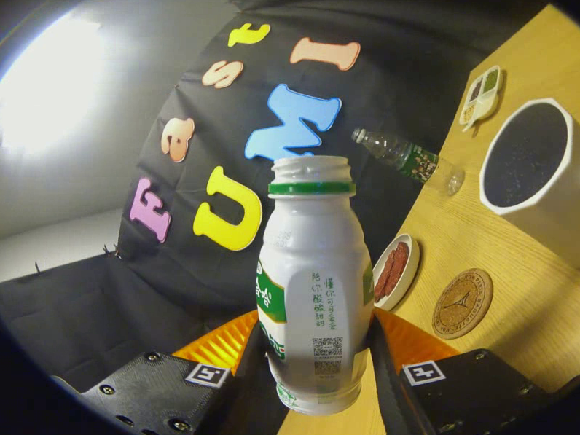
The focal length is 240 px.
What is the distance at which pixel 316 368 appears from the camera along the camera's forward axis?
9.4cm

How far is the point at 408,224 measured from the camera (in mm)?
497

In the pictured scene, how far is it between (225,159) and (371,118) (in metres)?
0.57

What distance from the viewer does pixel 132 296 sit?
0.93 meters

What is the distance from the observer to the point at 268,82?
2.651ft

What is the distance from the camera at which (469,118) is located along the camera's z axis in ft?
1.22

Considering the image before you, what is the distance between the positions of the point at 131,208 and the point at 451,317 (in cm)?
140.5

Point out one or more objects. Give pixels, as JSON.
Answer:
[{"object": "white cup", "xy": [551, 188]}, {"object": "small plate", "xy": [396, 271]}]

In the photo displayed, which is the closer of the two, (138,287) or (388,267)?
(388,267)

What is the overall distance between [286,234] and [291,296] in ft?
0.10

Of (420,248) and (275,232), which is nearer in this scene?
(275,232)

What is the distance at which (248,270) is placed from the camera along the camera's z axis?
35.23 inches

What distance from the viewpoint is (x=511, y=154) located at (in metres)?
0.09

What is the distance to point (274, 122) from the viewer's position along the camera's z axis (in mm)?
816

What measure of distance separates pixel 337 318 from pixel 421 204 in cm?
48.5

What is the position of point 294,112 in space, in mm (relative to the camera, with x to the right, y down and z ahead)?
(4, -432, 787)

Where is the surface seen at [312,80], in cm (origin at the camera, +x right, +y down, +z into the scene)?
(6.4, -58.3, 74.9)

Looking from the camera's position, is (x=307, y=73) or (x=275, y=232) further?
(x=307, y=73)
